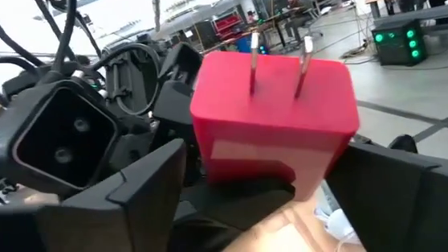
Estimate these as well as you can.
The red plug block seen at (274, 132): nearer than 48 mm to the end effector's fingertips? Write 1 for yes and 0 for no.

1

